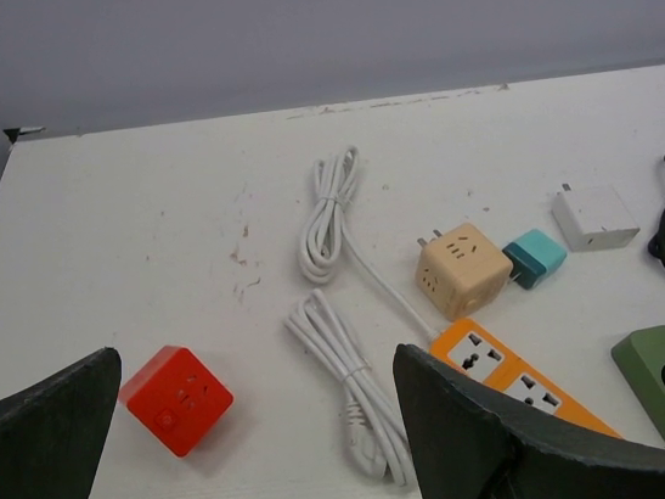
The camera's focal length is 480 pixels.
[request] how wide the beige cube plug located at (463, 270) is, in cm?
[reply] 7.1cm wide.
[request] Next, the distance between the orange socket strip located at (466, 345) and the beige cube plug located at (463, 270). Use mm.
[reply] Close to 61mm.
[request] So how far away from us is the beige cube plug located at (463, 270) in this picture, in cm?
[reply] The beige cube plug located at (463, 270) sits about 39.2cm away.
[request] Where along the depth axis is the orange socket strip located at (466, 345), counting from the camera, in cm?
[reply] I'd say 38.2cm.
